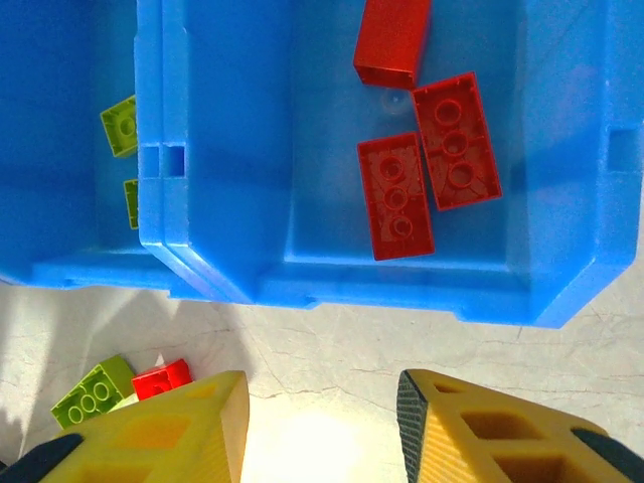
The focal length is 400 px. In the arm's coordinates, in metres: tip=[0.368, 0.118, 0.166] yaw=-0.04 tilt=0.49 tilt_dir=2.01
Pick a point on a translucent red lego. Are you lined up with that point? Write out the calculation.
Translucent red lego: pixel (389, 160)
Where the gripper would land: (372, 310)
Error right in the picture: about 0.007 m
Error up in the picture: about 0.074 m
Picture right, in the arm's axes = (cos(yaw), sin(yaw)) = (cos(-0.04), sin(-0.04)) = (0.999, -0.040)
Picture up, in the arm's axes = (-sin(yaw), cos(yaw)) = (0.040, 0.999)
Move = error right * picture right + error up * picture up = 0.007 * (0.999, -0.040) + 0.074 * (0.040, 0.999) = (0.010, 0.074) m
New position = tip + move = (0.368, 0.118) + (0.010, 0.074) = (0.378, 0.192) m
Length of the move = sqrt(0.010^2 + 0.074^2) = 0.075 m
Lined up (within 0.02 m)? 0.075 >= 0.02, so no
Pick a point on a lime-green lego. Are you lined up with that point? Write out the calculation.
Lime-green lego: pixel (106, 386)
Where the gripper would land: (372, 310)
Error right in the picture: about -0.194 m
Error up in the picture: about -0.070 m
Picture right, in the arm's axes = (cos(yaw), sin(yaw)) = (cos(-0.04), sin(-0.04)) = (0.999, -0.040)
Picture up, in the arm's axes = (-sin(yaw), cos(yaw)) = (0.040, 0.999)
Move = error right * picture right + error up * picture up = -0.194 * (0.999, -0.040) + (-0.070) * (0.040, 0.999) = (-0.197, -0.062) m
New position = tip + move = (0.368, 0.118) + (-0.197, -0.062) = (0.171, 0.056) m
Length of the move = sqrt((-0.197)^2 + (-0.062)^2) = 0.207 m
Lined up (within 0.02 m)? 0.207 >= 0.02, so no
